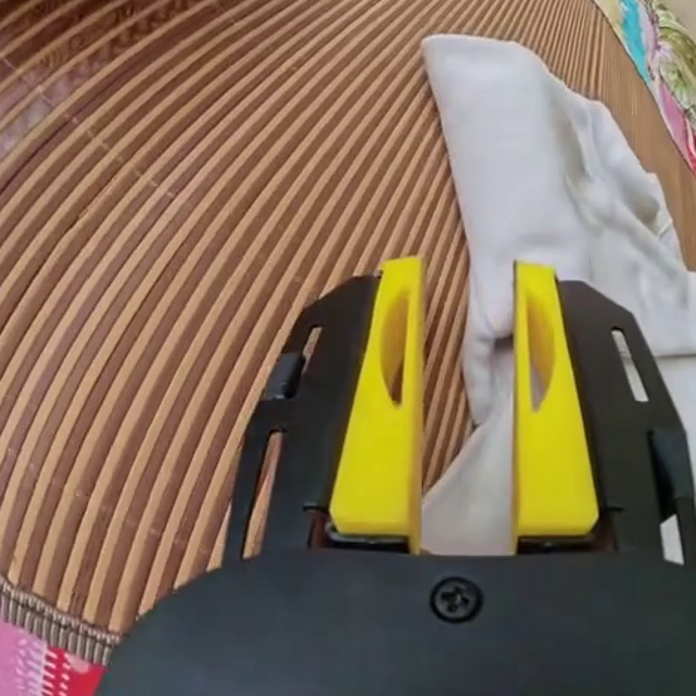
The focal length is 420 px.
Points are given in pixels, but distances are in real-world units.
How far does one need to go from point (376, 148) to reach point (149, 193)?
0.441 feet

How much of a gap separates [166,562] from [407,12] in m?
0.39

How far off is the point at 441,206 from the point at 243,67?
0.483 feet

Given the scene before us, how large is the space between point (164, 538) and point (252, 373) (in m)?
0.08

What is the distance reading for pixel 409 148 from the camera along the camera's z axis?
251mm

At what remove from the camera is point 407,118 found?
0.25 m

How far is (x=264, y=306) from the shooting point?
0.637 feet

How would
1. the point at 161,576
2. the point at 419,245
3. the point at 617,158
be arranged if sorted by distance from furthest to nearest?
1. the point at 617,158
2. the point at 419,245
3. the point at 161,576

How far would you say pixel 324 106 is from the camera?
22.4 cm

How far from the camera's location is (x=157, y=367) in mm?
168

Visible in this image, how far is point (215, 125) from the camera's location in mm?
192

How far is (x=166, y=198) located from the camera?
178 millimetres

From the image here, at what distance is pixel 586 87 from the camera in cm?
43.0

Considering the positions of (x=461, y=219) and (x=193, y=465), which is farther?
(x=461, y=219)

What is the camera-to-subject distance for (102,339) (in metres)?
0.16

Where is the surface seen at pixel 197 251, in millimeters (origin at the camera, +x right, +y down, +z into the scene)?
(-68, -40, 183)

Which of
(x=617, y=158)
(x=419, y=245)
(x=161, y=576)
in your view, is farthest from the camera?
(x=617, y=158)

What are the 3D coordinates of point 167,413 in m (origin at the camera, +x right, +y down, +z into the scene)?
(-0.073, 0.027, 0.168)

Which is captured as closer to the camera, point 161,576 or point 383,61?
point 161,576

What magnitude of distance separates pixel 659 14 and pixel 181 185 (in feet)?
5.81

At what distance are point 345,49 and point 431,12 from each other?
128 millimetres

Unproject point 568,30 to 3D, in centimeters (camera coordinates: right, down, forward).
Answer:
(30.0, -46.9, 44.3)

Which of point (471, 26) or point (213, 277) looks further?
point (471, 26)
